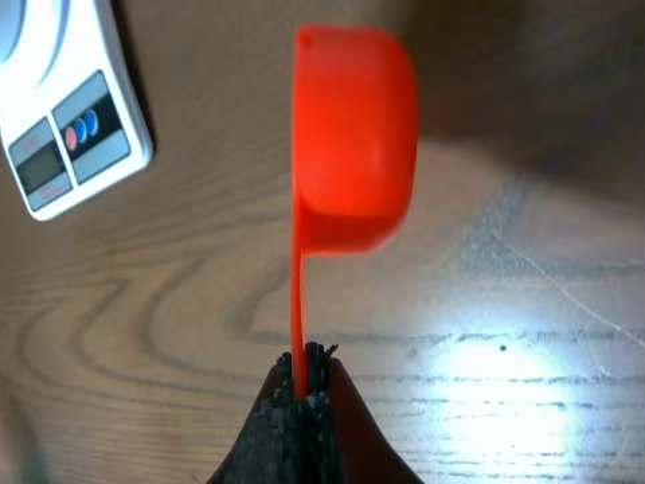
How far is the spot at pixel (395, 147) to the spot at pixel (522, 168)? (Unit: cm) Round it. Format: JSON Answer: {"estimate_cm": 9}
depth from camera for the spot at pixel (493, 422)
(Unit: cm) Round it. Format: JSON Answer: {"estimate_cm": 19}
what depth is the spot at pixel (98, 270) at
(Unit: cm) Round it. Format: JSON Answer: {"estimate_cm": 32}
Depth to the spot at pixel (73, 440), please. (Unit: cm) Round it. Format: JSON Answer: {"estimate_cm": 38}
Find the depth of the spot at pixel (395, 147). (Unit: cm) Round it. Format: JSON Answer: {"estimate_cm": 10}
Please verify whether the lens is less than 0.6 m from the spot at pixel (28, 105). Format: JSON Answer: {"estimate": true}
